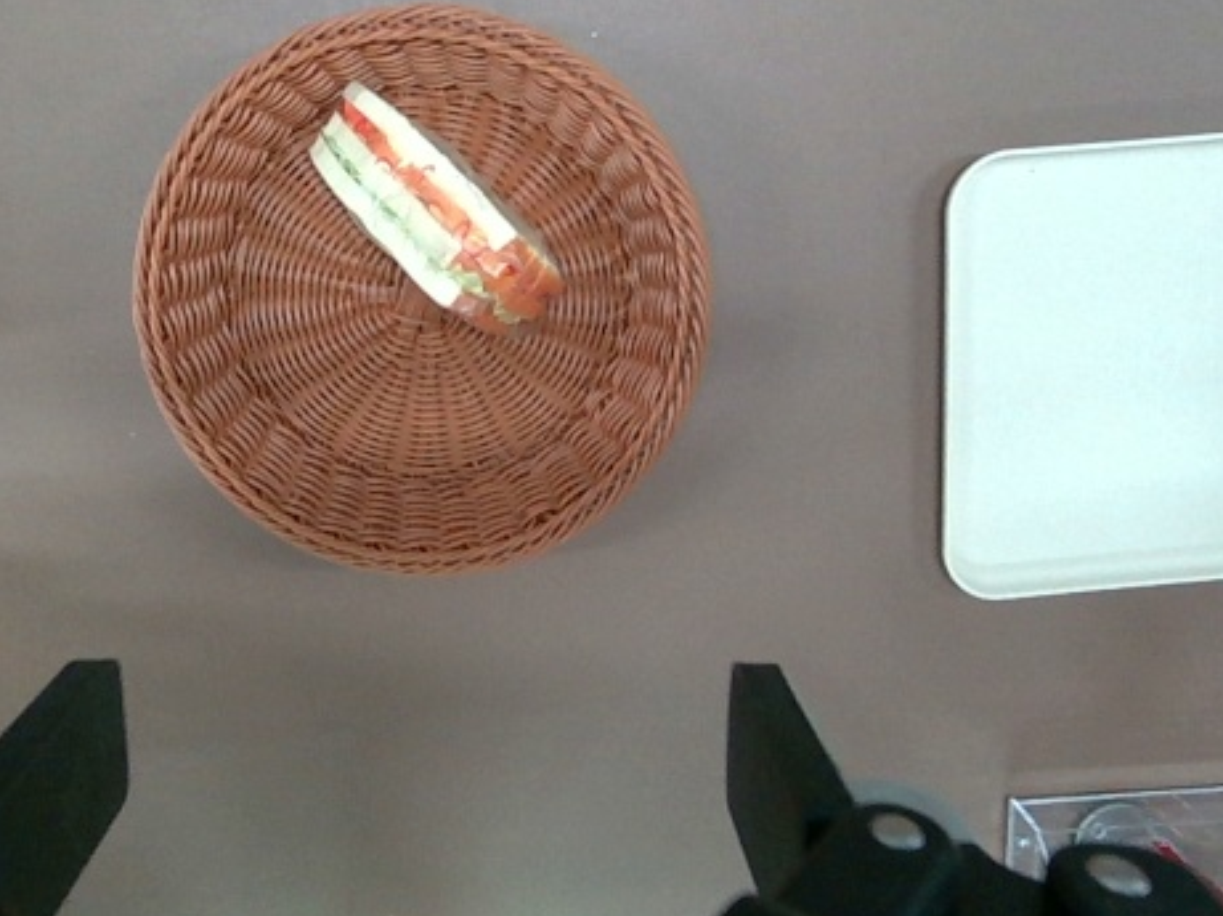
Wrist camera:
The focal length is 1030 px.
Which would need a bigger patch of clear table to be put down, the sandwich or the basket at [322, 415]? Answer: the basket
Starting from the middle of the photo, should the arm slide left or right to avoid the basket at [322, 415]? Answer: right
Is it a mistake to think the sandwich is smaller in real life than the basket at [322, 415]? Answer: no
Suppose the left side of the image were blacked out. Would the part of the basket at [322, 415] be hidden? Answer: yes
